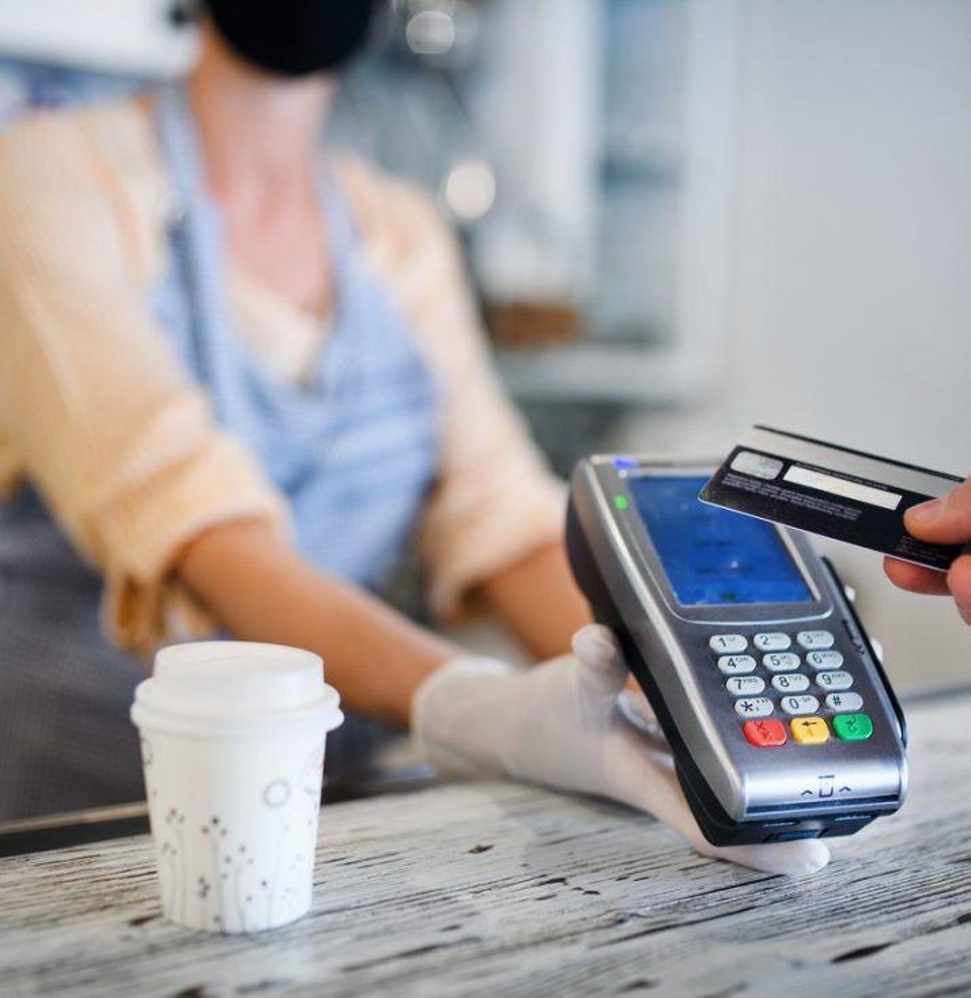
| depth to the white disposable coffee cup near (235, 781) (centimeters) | 62.4 |
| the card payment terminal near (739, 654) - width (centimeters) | 8.4 |
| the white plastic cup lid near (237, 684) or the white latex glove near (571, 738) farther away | white latex glove |
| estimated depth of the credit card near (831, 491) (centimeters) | 70.7 |
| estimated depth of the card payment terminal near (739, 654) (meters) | 0.720 |
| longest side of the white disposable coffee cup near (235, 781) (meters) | 0.094 |
